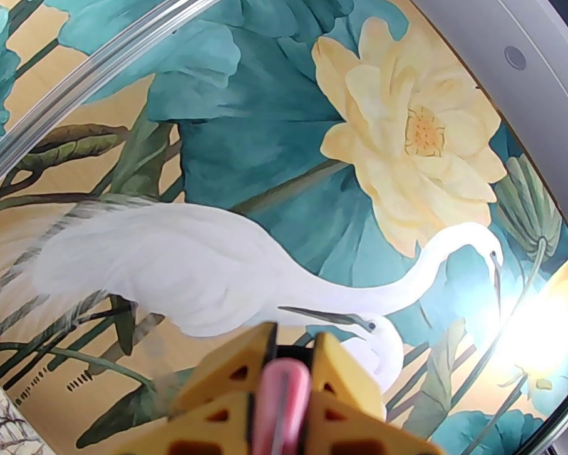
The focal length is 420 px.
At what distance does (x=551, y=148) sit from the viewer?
174.0cm

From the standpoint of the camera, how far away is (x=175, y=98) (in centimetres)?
58.7

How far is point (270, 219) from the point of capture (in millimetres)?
602

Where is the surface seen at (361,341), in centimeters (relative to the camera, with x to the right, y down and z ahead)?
(11.7, 17.3, 61.4)

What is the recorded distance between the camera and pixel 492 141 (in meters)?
0.644

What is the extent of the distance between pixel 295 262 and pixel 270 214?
0.078 m

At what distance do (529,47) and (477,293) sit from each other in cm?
141.5

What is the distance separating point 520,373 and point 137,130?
0.776 metres

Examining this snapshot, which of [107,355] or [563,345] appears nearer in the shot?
[107,355]

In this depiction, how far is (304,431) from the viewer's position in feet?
0.241

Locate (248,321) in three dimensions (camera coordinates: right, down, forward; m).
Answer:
(-0.051, 0.136, 0.597)

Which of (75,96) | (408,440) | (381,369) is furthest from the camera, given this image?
(381,369)

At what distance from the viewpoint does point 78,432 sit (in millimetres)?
565

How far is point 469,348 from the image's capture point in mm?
632

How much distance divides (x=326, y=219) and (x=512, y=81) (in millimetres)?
1629

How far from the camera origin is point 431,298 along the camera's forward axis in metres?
0.627

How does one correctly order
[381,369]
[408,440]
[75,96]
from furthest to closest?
1. [381,369]
2. [75,96]
3. [408,440]

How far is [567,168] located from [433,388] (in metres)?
1.715

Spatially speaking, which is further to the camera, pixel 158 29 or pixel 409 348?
pixel 409 348

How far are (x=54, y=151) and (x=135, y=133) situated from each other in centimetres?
13.8

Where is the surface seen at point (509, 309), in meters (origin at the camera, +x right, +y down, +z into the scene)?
(0.393, 0.148, 0.641)

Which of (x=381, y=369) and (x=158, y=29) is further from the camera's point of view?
(x=381, y=369)

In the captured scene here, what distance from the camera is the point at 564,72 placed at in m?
1.377
